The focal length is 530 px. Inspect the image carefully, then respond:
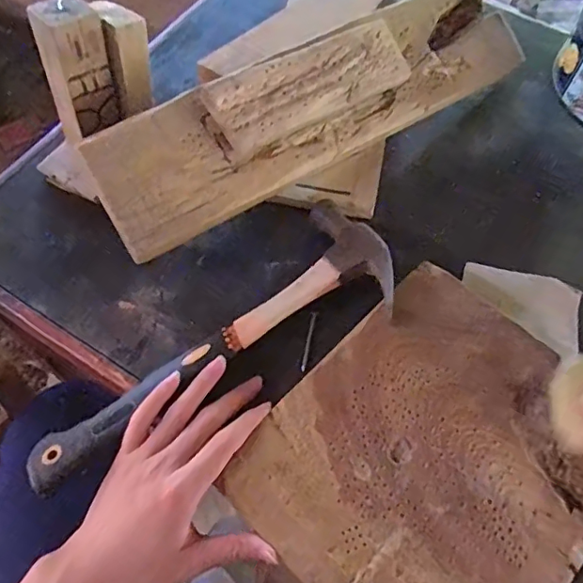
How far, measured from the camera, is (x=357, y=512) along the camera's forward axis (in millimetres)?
375

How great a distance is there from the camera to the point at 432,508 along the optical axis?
1.234ft

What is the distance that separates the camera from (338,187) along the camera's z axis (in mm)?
516

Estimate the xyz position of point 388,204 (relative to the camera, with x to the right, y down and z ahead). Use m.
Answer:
(0.095, -0.085, 0.521)

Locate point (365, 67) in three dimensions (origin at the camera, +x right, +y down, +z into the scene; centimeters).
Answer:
(6.6, -20.1, 47.8)

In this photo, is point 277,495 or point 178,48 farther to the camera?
point 178,48

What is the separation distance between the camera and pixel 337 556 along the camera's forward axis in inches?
14.31

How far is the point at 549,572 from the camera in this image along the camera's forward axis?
35.5 centimetres

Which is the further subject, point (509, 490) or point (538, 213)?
point (538, 213)

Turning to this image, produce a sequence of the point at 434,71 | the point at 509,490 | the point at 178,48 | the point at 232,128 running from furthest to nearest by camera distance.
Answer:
the point at 178,48 > the point at 434,71 > the point at 232,128 > the point at 509,490

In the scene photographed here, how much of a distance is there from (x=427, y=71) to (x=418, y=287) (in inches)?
8.69

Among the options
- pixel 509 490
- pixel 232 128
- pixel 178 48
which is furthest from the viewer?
pixel 178 48

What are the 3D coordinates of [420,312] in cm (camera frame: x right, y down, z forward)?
(10.7, 1.8, 44.3)

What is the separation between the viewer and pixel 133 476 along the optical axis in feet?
1.249

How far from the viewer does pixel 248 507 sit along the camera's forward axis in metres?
0.376

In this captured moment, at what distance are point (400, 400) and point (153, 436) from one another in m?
0.188

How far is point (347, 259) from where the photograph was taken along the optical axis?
1.488ft

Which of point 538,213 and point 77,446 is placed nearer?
point 77,446

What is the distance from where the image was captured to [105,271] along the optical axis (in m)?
0.484

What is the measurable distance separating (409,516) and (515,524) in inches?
2.86

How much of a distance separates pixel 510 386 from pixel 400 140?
10.60 inches

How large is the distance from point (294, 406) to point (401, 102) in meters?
0.301

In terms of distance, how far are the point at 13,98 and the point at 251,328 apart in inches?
59.41
